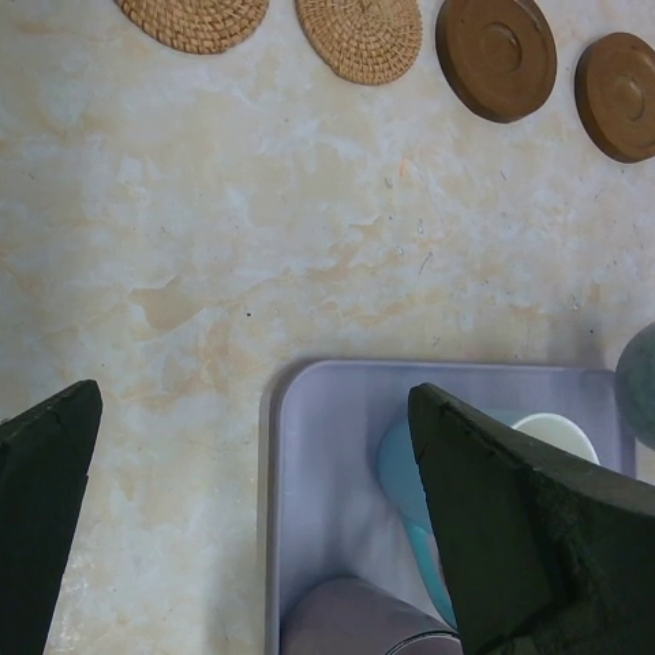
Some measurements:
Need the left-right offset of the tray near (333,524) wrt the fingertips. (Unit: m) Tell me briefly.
That's 0.050 m to the right.
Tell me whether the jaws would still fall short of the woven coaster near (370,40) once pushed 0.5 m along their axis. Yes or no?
no
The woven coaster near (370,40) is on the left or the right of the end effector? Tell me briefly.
The woven coaster near (370,40)? right.
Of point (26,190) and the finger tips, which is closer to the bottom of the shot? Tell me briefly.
The finger tips are closer to the bottom edge than point (26,190).
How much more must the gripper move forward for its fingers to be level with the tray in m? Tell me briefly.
Roughly 0.039 m ahead of the tips.
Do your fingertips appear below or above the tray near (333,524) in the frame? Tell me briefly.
The fingertips appear above the tray near (333,524) in the frame.
